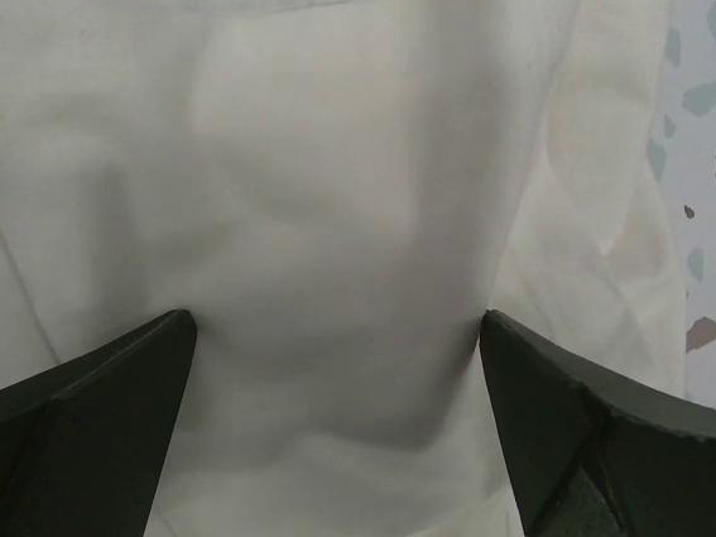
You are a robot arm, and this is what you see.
sideways move needed to align with the cloth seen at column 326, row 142 in cm?
0.2 centimetres to the left.
What is the remaining forward travel for the fingers to reach the cloth in cm?
3.5 centimetres.
